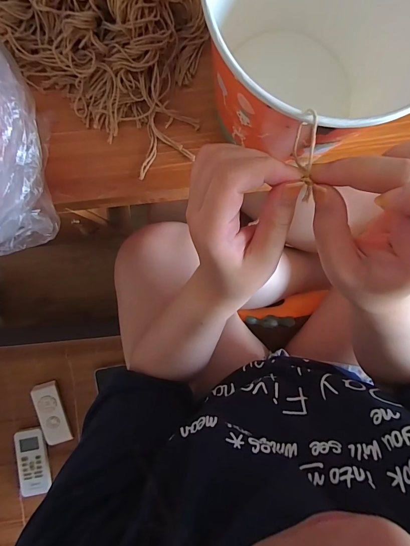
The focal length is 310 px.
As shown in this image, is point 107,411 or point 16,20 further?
point 107,411

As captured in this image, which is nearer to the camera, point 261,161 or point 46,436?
point 261,161

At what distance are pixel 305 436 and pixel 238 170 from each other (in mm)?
265

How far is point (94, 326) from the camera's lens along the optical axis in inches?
41.33

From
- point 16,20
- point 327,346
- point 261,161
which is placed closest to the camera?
point 261,161

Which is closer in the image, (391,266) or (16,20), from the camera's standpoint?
(391,266)

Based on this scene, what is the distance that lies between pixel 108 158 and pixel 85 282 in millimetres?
813

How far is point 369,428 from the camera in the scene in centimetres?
27.6

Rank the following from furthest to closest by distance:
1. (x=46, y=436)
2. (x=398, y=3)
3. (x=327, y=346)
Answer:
(x=46, y=436)
(x=327, y=346)
(x=398, y=3)

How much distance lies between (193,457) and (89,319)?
0.872 meters

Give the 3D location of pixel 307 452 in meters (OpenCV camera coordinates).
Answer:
(0.094, 0.164, 0.279)

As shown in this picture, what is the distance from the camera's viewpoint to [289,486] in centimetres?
23.9

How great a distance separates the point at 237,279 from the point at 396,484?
0.662ft

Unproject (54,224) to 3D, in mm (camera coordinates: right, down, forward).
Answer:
(-143, -46, 290)

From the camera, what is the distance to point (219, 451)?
262mm

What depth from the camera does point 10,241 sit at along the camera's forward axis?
29.2cm

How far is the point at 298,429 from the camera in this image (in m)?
0.309

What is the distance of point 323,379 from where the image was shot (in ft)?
1.112

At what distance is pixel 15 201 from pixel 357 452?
362mm

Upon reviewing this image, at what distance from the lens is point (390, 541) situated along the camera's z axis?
0.071 metres

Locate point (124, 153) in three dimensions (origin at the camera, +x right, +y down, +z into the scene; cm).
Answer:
(-8.0, -11.8, 30.1)

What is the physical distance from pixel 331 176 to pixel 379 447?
0.780 ft

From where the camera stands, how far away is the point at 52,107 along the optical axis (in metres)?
0.298
